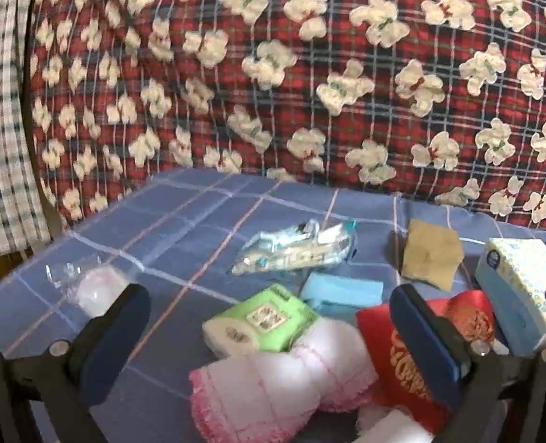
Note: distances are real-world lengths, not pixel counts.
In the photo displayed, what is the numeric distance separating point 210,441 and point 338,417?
0.259 feet

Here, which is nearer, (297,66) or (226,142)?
(297,66)

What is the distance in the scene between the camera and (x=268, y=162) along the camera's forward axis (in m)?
0.47

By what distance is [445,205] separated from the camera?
39.8 centimetres

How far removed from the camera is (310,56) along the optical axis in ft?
1.10

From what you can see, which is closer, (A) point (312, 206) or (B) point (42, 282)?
(B) point (42, 282)

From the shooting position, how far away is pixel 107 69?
46.7 cm

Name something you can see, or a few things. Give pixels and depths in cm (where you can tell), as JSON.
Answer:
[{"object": "cotton swab packet", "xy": [296, 250], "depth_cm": 24.0}, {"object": "blue sponge", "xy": [343, 292], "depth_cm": 21.6}, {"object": "clear bag", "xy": [89, 283]}, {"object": "blue checked tablecloth", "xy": [183, 222], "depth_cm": 33.1}, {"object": "tan sponge", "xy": [430, 255], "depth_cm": 23.2}, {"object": "red embroidered pouch", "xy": [400, 353]}]

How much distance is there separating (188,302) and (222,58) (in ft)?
1.10

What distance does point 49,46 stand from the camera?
0.43m

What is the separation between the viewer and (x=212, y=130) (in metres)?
0.46

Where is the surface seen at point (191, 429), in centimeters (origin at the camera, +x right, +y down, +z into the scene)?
(-4.6, 12.2, 13.0)

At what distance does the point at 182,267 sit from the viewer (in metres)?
0.26

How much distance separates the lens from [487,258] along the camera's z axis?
0.751 ft

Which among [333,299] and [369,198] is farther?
[369,198]

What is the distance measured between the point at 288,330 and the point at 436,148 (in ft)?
1.08

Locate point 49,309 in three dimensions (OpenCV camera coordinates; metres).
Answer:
(-0.192, 0.080, 0.186)

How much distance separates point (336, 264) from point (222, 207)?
169 millimetres
